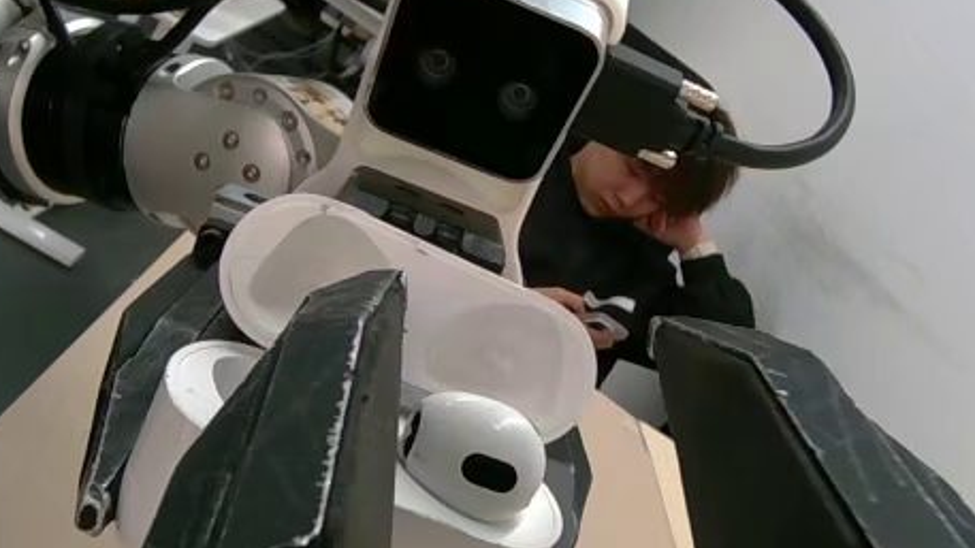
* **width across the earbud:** 0.7 in
